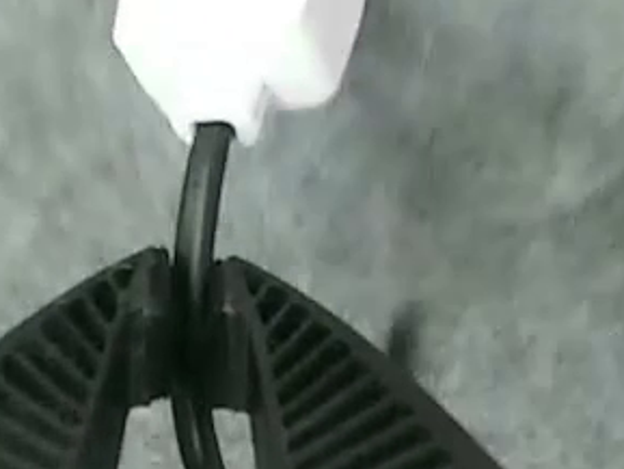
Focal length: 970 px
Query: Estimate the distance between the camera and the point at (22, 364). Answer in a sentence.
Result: The camera is 10.1 centimeters from the point at (22, 364).
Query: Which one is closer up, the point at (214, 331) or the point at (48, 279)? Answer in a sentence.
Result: The point at (214, 331) is closer to the camera.
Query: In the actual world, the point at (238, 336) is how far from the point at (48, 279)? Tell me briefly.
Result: Roughly 7.4 centimeters in a straight line.
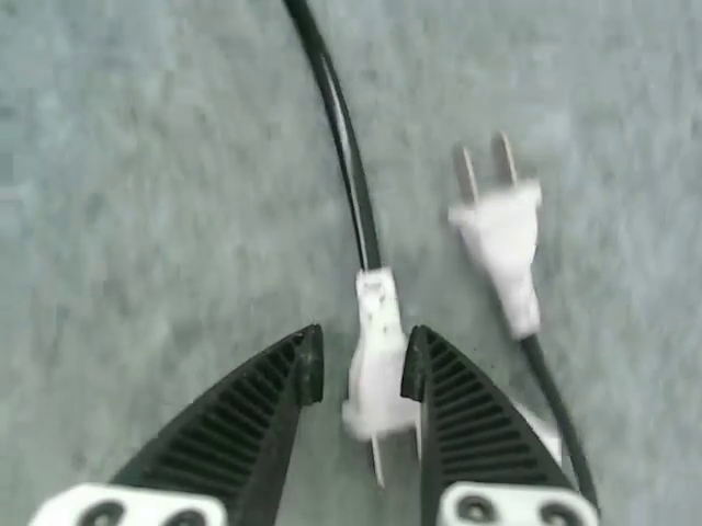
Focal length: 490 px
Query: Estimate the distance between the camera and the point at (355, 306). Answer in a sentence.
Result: The camera is 13.2 centimeters from the point at (355, 306).
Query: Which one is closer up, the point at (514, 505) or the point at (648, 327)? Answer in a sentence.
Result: The point at (514, 505) is closer to the camera.
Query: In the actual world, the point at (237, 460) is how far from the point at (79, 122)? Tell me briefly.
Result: Roughly 8.1 centimeters in a straight line.
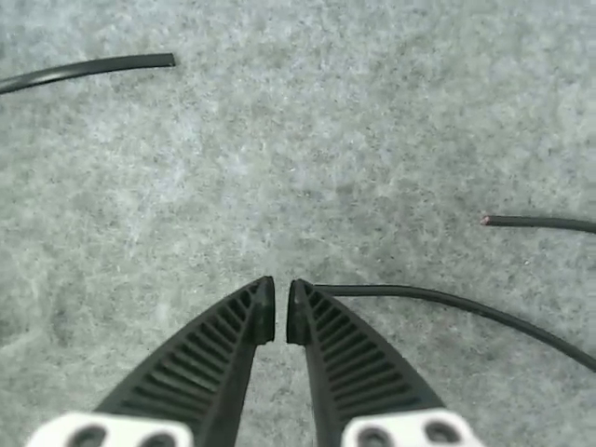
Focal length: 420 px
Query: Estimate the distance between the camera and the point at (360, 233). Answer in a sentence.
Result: The camera is 16.9 centimeters from the point at (360, 233).
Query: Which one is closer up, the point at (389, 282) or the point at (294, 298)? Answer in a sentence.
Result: The point at (294, 298) is closer to the camera.
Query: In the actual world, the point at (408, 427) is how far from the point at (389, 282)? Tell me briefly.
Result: Roughly 9.6 centimeters in a straight line.
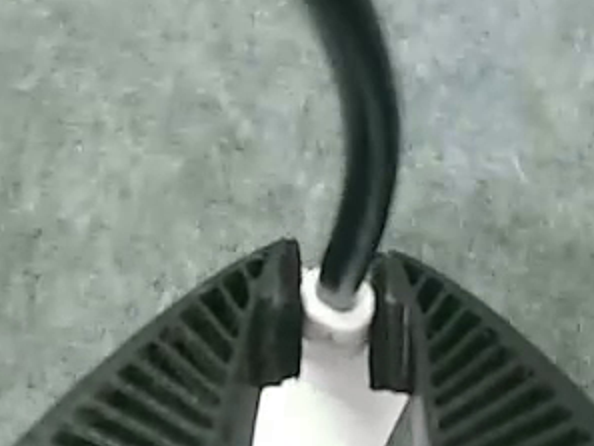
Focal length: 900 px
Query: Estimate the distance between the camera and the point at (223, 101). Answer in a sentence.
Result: The camera is 17.0 centimeters from the point at (223, 101).
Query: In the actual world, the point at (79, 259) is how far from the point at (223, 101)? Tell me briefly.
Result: Roughly 3.8 centimeters in a straight line.
